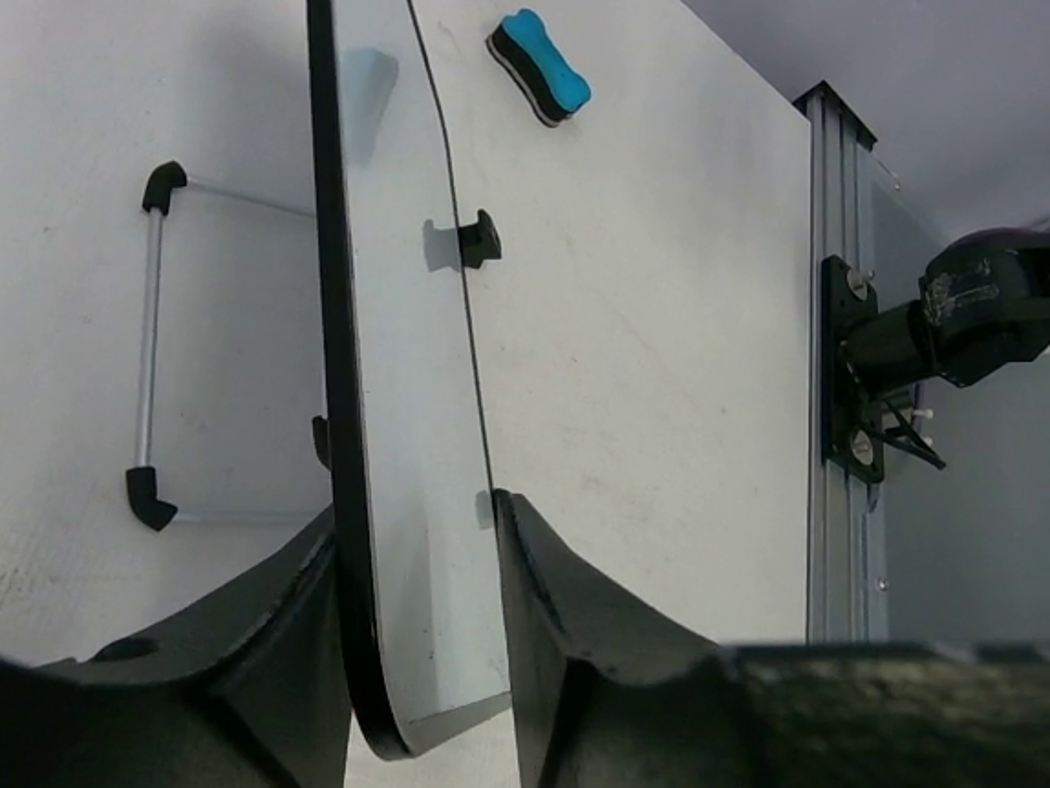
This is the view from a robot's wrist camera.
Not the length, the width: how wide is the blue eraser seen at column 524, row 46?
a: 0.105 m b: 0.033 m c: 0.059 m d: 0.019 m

b

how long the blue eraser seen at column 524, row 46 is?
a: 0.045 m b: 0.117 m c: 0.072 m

c

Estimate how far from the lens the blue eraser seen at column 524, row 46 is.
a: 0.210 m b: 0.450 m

b

